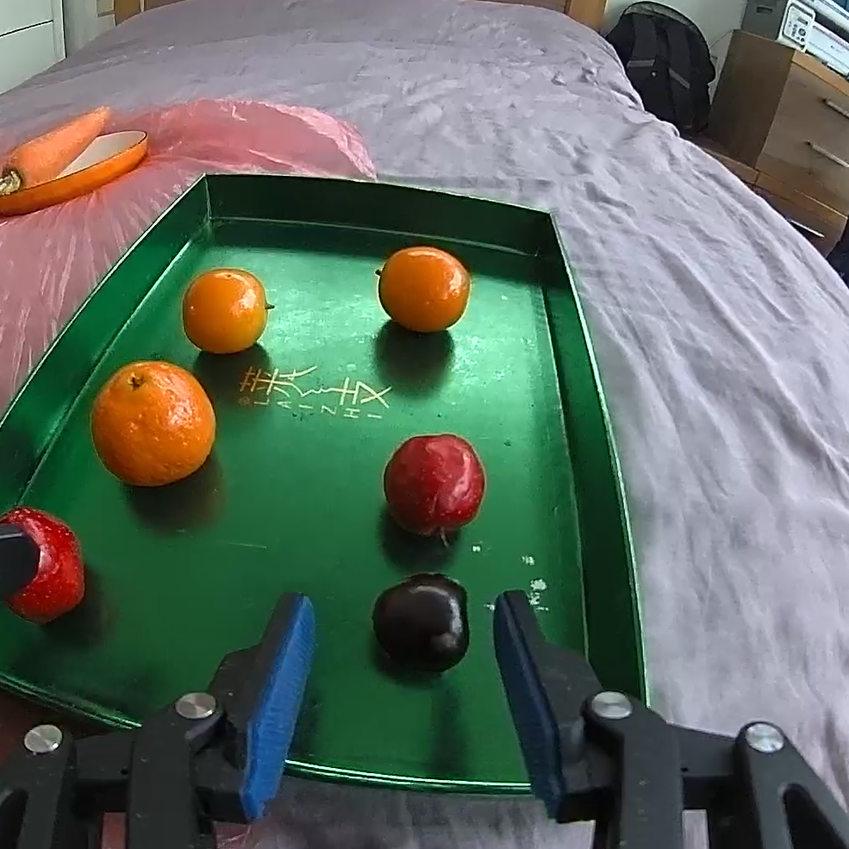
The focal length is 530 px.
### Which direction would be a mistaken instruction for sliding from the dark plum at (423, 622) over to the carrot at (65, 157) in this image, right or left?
right

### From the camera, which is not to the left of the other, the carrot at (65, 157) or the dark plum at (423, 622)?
the dark plum

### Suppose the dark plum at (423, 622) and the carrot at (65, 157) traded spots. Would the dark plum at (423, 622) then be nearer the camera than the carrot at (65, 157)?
no

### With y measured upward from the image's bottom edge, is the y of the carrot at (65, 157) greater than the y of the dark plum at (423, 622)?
yes

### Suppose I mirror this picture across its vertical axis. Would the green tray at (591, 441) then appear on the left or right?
left

